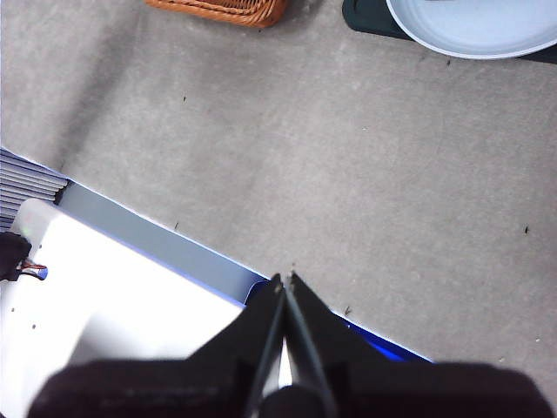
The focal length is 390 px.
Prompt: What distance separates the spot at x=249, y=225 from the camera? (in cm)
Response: Roughly 42 centimetres from the viewpoint.

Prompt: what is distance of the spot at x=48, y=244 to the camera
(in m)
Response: It's roughly 0.54 metres from the lens.

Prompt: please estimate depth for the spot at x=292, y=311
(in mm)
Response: It's 107 millimetres away.

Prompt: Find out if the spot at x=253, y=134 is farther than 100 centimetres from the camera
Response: no

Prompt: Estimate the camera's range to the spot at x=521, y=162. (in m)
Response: It's 0.33 metres away.

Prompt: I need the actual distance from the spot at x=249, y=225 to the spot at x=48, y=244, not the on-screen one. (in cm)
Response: That's roughly 32 centimetres.

